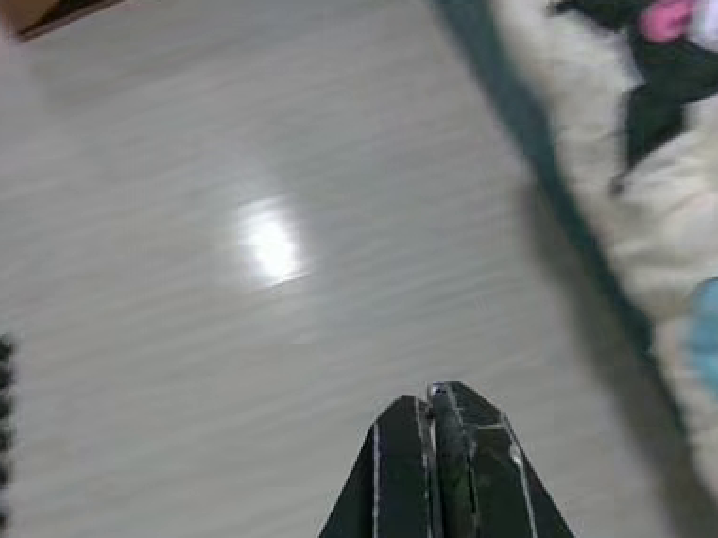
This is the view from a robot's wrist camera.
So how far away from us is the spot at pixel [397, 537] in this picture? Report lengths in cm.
7.4 cm
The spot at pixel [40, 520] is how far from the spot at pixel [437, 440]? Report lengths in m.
0.979 m
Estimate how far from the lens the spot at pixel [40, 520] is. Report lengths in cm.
93.6 cm
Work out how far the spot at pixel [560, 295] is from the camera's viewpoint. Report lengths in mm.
1011 mm
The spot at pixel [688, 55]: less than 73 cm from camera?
Yep
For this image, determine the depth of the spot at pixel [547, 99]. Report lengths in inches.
29.2 in
